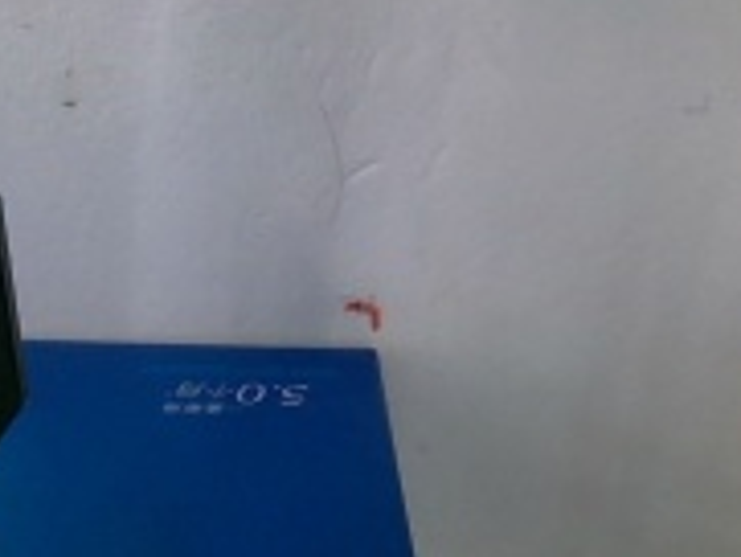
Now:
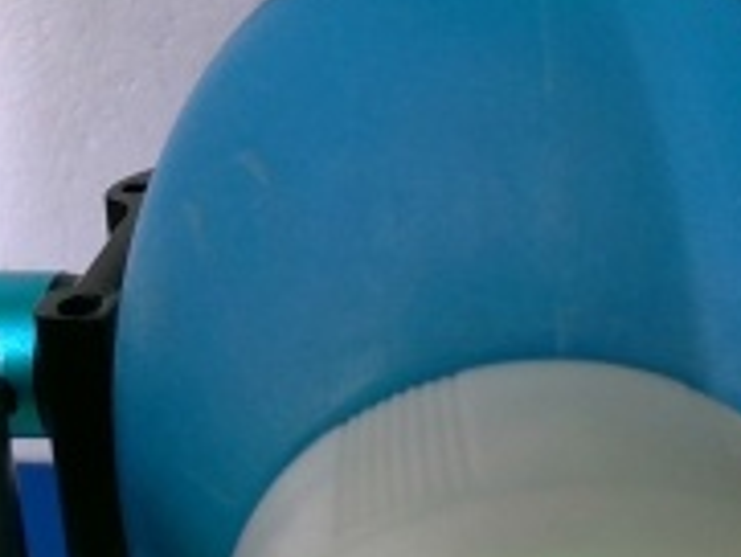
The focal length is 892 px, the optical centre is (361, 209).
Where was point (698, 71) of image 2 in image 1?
out of view
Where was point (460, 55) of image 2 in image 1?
out of view
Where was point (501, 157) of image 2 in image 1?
out of view
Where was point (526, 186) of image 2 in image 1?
out of view
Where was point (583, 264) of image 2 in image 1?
out of view
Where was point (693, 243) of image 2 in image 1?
out of view
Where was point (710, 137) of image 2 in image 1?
out of view
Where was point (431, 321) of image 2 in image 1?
out of view
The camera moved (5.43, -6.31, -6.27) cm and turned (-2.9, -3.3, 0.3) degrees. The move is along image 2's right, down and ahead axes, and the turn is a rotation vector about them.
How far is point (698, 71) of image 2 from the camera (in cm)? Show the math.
Same point in image 1: out of view, so can't triangulate
Depth by eye ≈ 7.2 cm
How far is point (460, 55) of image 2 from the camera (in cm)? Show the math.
Same point in image 1: out of view, so can't triangulate
Depth by eye ≈ 7.1 cm
